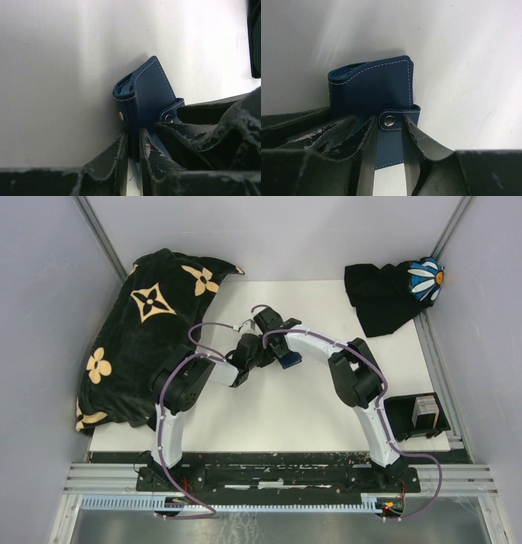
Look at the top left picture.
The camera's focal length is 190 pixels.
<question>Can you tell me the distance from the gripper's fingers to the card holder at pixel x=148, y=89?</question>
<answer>about 3.5 centimeters</answer>
